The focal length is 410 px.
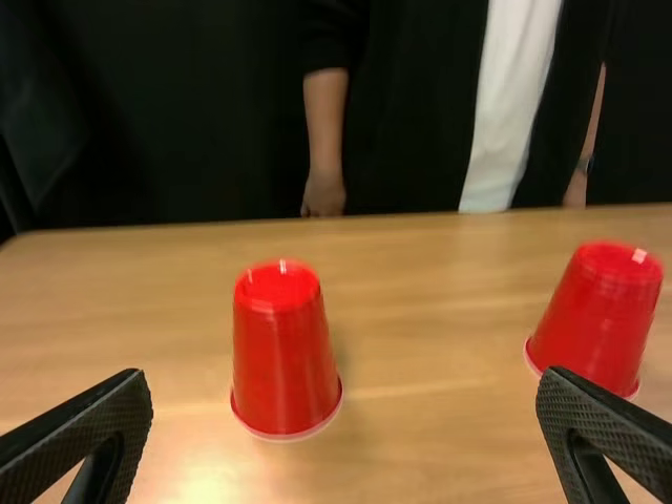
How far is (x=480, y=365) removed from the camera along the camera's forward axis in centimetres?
38.4

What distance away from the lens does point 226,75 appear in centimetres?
67.7

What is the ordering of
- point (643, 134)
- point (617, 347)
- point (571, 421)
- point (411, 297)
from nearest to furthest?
point (571, 421), point (617, 347), point (411, 297), point (643, 134)

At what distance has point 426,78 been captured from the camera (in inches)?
24.46

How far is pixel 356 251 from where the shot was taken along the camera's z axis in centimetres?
56.7

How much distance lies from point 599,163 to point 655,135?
122 mm

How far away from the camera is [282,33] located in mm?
666

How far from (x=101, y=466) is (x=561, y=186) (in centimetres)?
82.0

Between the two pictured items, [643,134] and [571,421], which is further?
[643,134]

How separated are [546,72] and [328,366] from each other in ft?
1.974

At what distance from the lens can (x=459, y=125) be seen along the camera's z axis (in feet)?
2.158

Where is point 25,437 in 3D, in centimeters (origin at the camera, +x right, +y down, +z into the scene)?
(-4.6, 2.8, 6.0)

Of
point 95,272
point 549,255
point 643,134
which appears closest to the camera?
point 95,272

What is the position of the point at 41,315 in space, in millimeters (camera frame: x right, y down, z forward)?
(-322, 71, 439)

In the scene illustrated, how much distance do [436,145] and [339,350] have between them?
0.415 metres

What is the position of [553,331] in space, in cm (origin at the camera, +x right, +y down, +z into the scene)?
(18.8, 7.1, 35.8)

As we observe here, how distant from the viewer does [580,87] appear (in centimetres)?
65.8

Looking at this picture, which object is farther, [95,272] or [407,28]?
[407,28]

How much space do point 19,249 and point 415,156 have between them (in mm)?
601

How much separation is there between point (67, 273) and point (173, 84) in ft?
1.136

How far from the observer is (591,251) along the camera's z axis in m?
0.345

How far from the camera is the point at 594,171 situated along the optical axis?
804mm

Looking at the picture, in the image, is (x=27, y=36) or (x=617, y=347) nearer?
(x=617, y=347)
